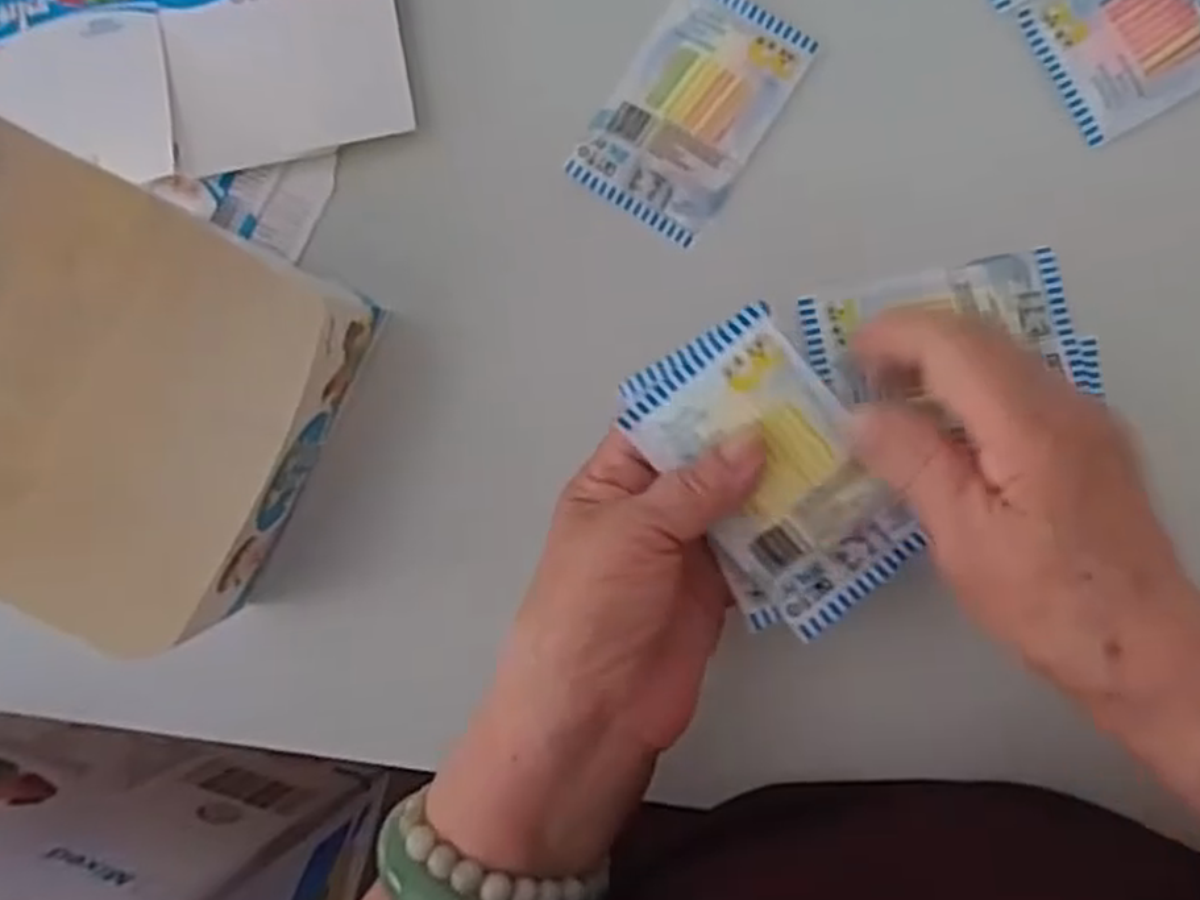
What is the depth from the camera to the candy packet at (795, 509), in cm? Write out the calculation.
Edges: (678, 348), (851, 608)
True size across the line of sight ≈ 10.8 cm
Size in pixels = √((851 − 678)² + (608 − 348)²) = 312 px
Focal length ≈ 990 px
Depth = focal length × true size ÷ size in pixels = 990 × 10.8 ÷ 312 = 34.3 cm
